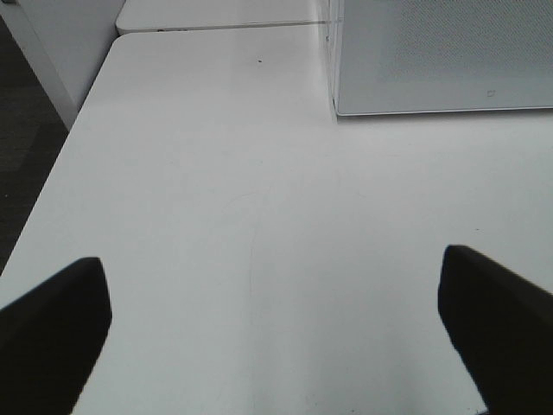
Quick one: gripper-relative move to the white box-shaped microwave @ [406, 55], all three components? Round it.
=> right by 15 centimeters / up by 4 centimeters / forward by 37 centimeters
